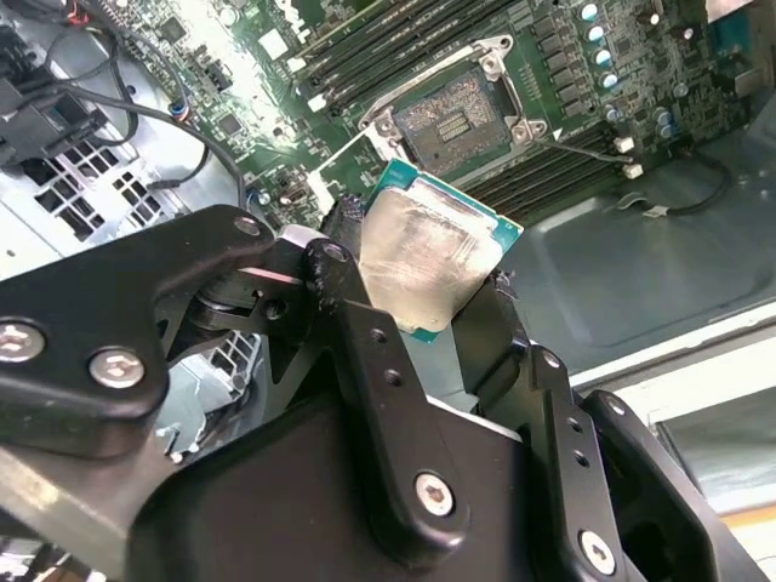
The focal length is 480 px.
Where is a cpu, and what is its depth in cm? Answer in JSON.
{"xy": [437, 247], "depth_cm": 14.1}
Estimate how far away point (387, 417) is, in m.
0.070
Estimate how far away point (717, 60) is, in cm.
27.6
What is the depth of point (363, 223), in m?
0.137
